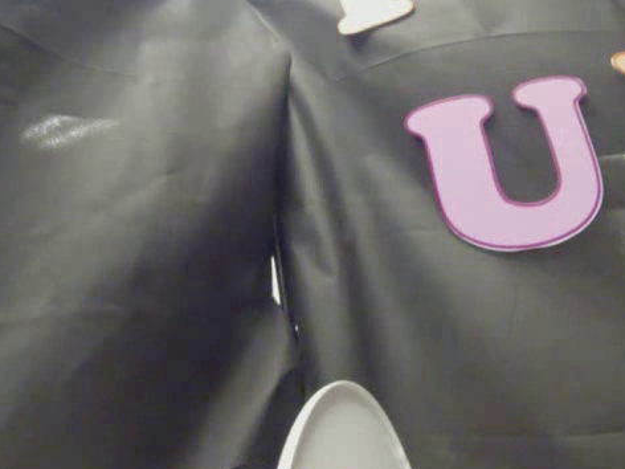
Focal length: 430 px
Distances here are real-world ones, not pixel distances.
| point (468, 192)–point (420, 257) distance | 5.7 inches |
| nearer the camera, point (420, 257) or point (172, 420) | point (172, 420) |
| closer to viewer point (468, 192) vs point (23, 278) | point (23, 278) |
| point (276, 227) distance from viewpoint | 26.8 inches |
| point (23, 278) to point (412, 335) dist | 20.6 inches |
| camera-to-point (441, 243) distance | 25.5 inches |
